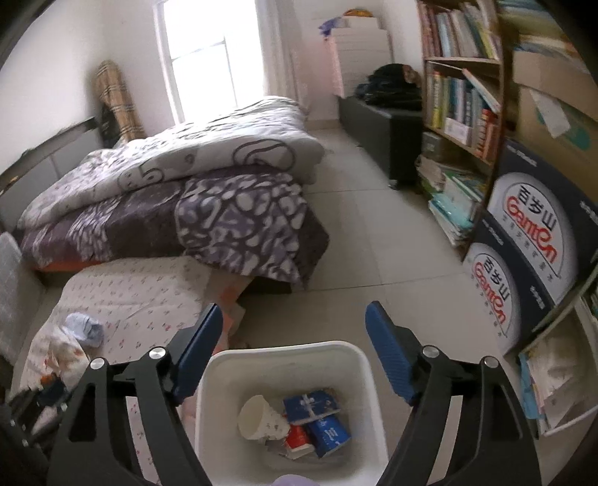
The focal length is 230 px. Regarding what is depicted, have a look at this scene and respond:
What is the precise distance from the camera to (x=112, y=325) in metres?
0.32

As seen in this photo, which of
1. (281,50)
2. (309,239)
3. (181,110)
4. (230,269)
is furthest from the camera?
(181,110)

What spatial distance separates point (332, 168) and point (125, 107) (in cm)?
241.9

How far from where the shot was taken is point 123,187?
0.57m

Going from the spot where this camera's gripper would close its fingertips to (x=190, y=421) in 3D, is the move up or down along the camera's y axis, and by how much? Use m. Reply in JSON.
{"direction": "down", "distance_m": 0.190}

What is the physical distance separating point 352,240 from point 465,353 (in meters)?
0.55

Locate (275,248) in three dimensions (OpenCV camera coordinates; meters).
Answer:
(-0.037, 0.001, 0.459)

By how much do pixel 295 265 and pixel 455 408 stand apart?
526 mm

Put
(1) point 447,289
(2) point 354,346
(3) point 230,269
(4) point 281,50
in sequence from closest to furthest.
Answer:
(2) point 354,346
(3) point 230,269
(1) point 447,289
(4) point 281,50

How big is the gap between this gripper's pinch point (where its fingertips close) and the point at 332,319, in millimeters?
503

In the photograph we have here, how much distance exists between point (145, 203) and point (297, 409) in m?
0.59

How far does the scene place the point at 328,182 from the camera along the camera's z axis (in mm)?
1194

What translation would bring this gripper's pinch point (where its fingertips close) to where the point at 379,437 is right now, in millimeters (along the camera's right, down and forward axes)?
(94, 175, 50)

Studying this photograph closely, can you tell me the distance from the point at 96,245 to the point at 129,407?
20.32 inches

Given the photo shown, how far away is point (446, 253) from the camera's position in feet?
2.30

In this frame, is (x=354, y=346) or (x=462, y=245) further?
(x=462, y=245)

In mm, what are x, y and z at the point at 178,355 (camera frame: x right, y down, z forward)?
(-44, 41, 74)

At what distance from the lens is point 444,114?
0.64 metres

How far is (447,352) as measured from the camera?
45.4 cm

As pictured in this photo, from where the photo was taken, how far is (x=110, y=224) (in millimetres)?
477

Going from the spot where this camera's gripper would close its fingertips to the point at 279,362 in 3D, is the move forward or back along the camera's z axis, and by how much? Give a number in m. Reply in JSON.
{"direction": "forward", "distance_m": 0.167}

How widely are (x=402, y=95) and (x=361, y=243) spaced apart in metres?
0.87

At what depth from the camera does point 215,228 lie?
1.480ft

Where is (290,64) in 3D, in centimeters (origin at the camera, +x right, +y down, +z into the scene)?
(-3.1, -172.7, 166.4)

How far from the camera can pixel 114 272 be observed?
1.427 ft

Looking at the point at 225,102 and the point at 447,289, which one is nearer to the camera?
the point at 447,289
